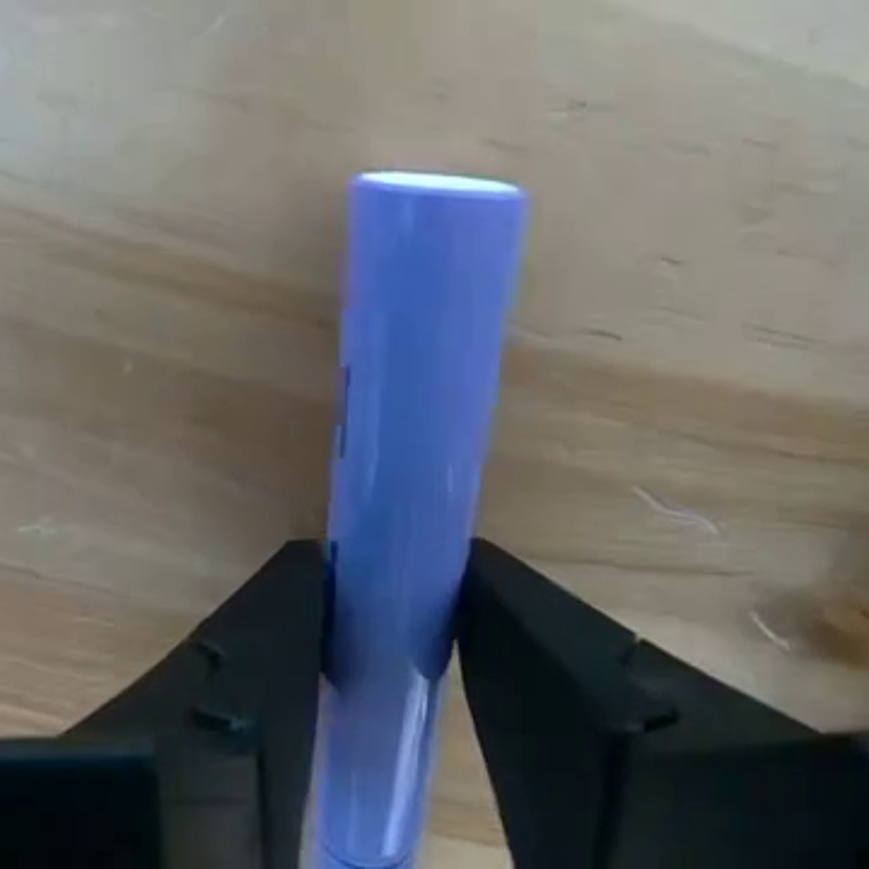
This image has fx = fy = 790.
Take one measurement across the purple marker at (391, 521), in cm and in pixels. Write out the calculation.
Physical size ~ 1.6 cm
Opposite edges: (332, 517), (472, 527)
Size in pixels = sqrt((472 - 332)**2 + (527 - 517)**2) = 140 px
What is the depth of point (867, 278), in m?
0.086
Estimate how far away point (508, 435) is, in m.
0.093
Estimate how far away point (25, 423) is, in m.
0.092
